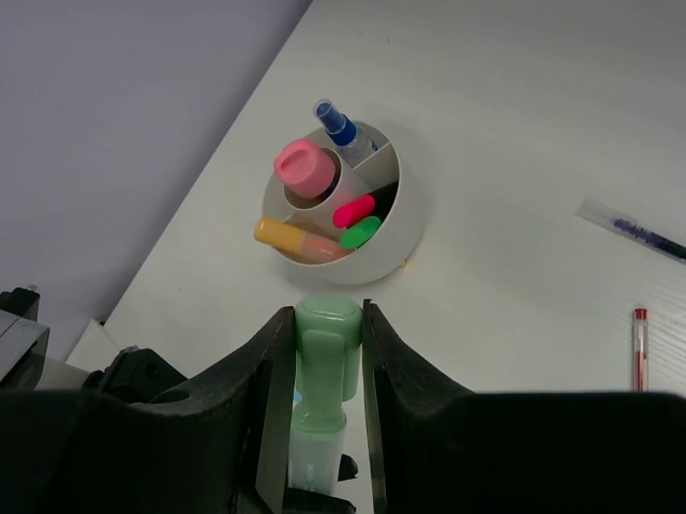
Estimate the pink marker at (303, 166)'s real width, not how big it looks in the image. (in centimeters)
~4.7 cm.

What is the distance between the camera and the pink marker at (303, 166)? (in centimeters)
~33.4 cm.

